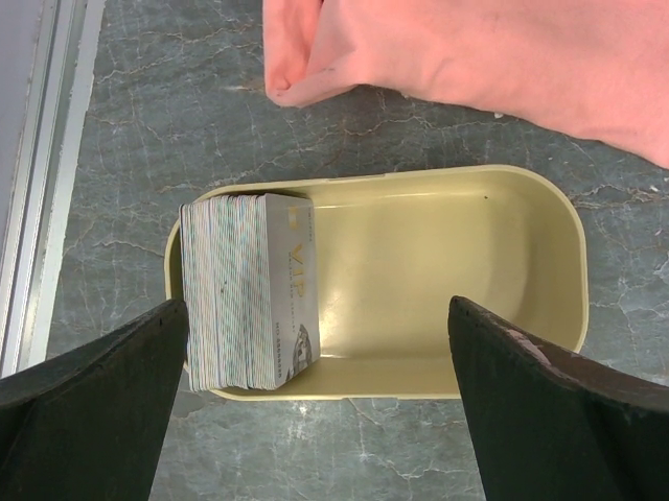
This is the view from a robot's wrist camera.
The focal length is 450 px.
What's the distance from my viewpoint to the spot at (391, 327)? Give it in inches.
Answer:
~9.5 inches
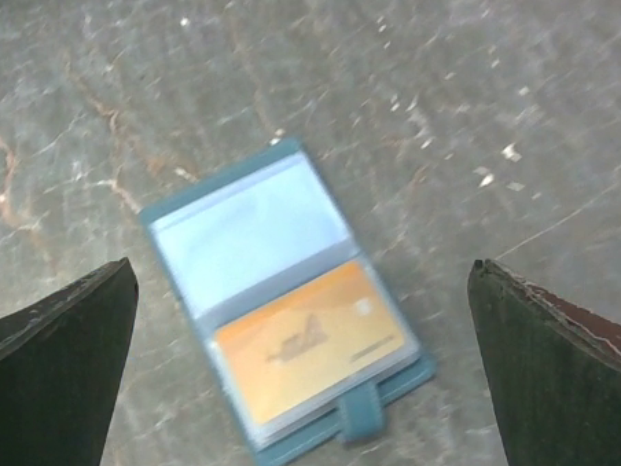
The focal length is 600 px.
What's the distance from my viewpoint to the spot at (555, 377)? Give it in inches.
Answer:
~3.9 inches
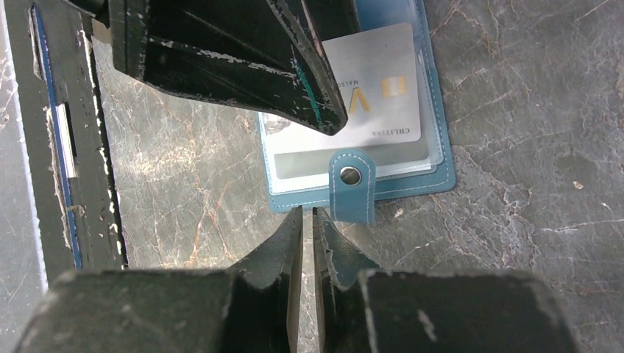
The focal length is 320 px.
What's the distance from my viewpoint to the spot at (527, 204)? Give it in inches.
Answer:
~5.5 inches
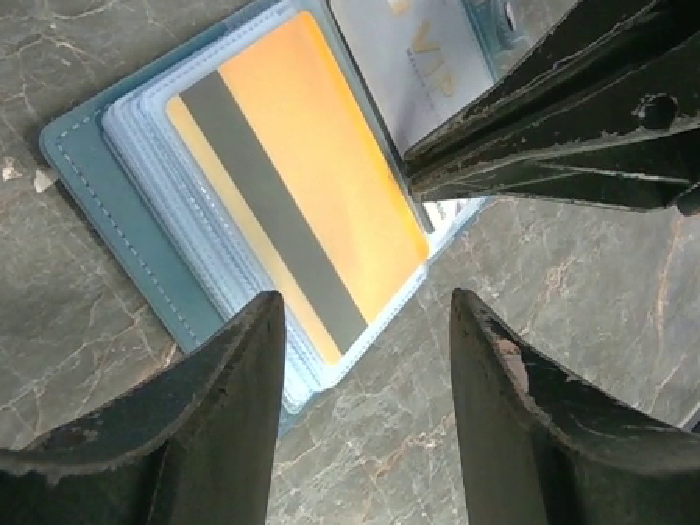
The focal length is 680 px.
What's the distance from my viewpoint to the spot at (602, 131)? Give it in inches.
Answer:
~6.3 inches
